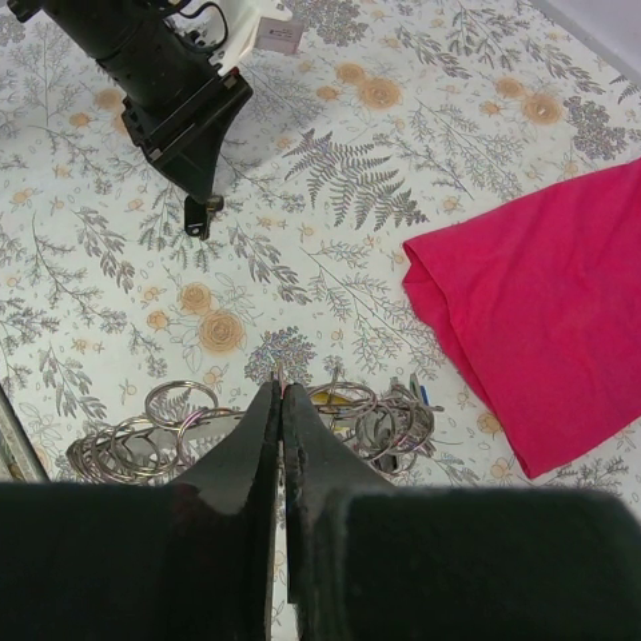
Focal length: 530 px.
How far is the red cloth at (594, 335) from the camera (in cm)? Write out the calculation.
Physical span ≈ 22.2 cm
Edges: (539, 192), (628, 422)
Apparent span = sqrt((628 - 539)^2 + (422 - 192)^2) = 247 px
Distance = focal length * physical span / apparent span = 530 * 22.2 / 247 = 47.6 cm
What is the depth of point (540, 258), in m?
0.462
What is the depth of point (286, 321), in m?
0.463
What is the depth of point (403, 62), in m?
0.573
